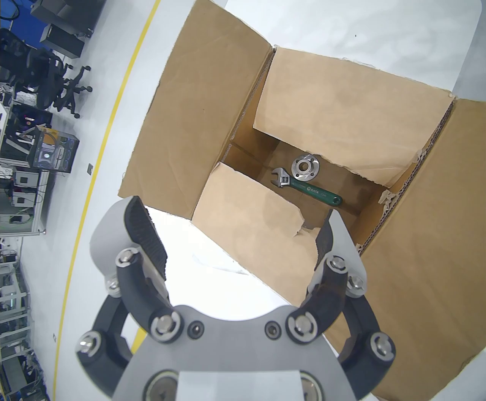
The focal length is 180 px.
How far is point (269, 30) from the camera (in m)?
0.439
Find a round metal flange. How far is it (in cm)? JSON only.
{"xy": [304, 169], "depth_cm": 38.5}
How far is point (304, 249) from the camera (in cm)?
22.8
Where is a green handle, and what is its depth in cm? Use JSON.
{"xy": [323, 195], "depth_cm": 35.9}
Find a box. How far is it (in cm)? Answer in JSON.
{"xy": [237, 106], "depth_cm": 28.1}
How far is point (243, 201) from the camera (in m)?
0.273
